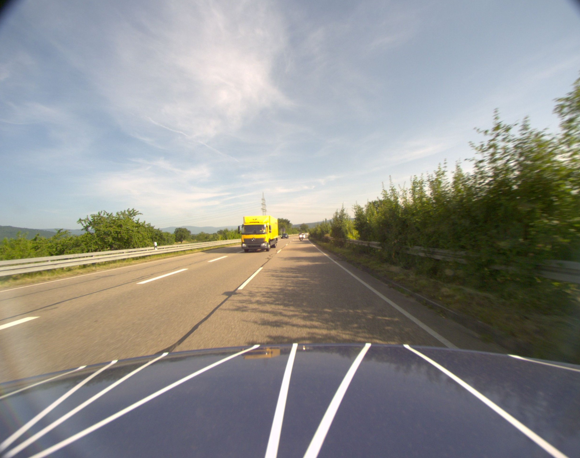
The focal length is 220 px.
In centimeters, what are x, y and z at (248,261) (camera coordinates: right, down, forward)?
(-260, 208, 1358)

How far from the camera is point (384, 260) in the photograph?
347 inches

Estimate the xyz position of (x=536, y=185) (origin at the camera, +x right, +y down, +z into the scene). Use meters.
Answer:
(3.67, -0.64, 3.13)

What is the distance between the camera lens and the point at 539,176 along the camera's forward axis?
3053 mm

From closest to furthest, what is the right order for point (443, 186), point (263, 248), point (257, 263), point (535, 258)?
1. point (535, 258)
2. point (443, 186)
3. point (257, 263)
4. point (263, 248)

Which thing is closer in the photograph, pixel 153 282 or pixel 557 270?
pixel 557 270

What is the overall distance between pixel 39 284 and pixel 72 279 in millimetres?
1105

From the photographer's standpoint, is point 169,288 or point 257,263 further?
point 257,263

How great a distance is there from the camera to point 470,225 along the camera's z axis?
4530 millimetres

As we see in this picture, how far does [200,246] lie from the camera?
23184mm

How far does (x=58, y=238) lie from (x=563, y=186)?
3981 centimetres

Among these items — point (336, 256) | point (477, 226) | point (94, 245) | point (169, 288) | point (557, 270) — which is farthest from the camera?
point (94, 245)

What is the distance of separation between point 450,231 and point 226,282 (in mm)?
6924

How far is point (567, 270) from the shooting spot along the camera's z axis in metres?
2.96

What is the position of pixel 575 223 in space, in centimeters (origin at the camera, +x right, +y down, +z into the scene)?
(421, -9, 306)

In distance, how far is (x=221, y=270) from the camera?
10509 mm

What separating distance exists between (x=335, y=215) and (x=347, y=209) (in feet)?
3.73

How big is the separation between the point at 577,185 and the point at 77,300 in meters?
10.8

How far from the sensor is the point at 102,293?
687 cm

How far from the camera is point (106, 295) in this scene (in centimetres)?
664

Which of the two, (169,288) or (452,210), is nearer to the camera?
(452,210)

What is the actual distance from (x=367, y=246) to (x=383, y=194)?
3.95 meters

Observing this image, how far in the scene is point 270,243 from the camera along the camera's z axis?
2044cm
